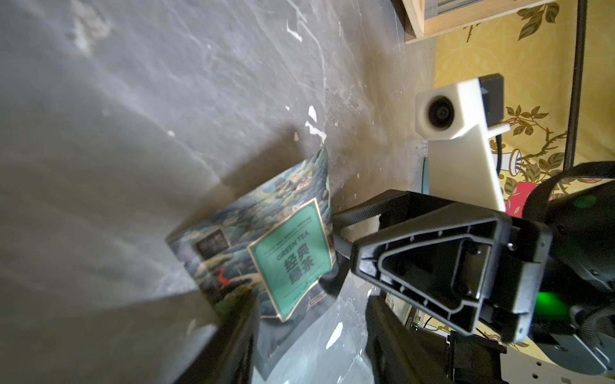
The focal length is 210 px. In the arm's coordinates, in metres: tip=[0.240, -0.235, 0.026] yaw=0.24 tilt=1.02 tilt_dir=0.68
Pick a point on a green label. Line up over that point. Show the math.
Green label: pixel (289, 262)
Going straight down, the gripper lands at: (275, 292)
Offset right in the picture ≈ 0.009 m
Offset up in the picture ≈ 0.012 m
Picture right, in the arm's axes = (cos(yaw), sin(yaw)) = (cos(0.24), sin(0.24)) = (0.971, 0.238)
Picture up, in the arm's axes = (-sin(yaw), cos(yaw)) = (-0.238, 0.971)
Move = offset right × picture right + offset up × picture up = 0.009 × (0.971, 0.238) + 0.012 × (-0.238, 0.971) = (0.006, 0.014) m
Target = tip + move = (0.240, -0.235) + (0.006, 0.014) = (0.246, -0.221) m
Distance to move = √(0.006² + 0.014²) = 0.015 m
Lined up already (within 0.02 m)? 0.015 < 0.02, so yes
